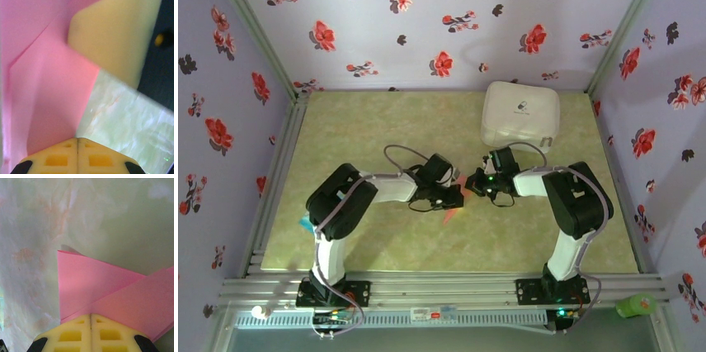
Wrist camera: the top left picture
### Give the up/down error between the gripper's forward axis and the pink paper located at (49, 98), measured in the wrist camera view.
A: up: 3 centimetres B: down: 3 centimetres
A

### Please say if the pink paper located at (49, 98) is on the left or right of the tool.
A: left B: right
A

